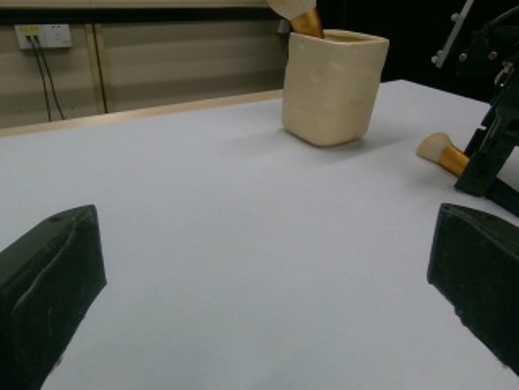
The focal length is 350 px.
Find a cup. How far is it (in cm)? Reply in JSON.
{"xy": [334, 69], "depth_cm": 33.5}
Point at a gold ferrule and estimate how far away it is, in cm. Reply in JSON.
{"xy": [305, 23], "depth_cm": 35.5}
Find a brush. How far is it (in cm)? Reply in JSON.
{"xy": [437, 150], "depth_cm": 35.4}
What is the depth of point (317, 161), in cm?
35.7
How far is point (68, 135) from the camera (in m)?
0.39
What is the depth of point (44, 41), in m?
1.24
